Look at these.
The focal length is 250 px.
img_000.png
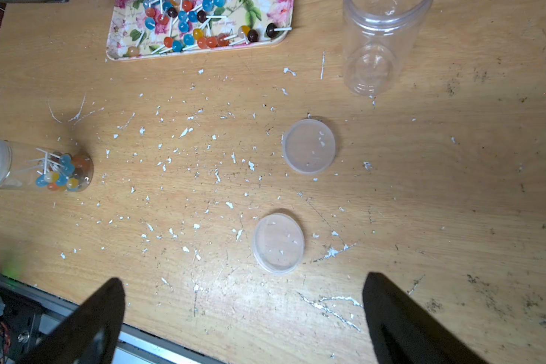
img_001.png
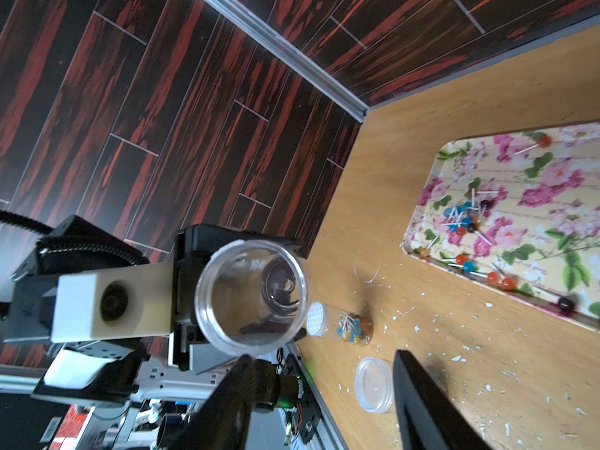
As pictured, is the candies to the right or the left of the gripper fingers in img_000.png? Left
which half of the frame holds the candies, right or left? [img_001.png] Right
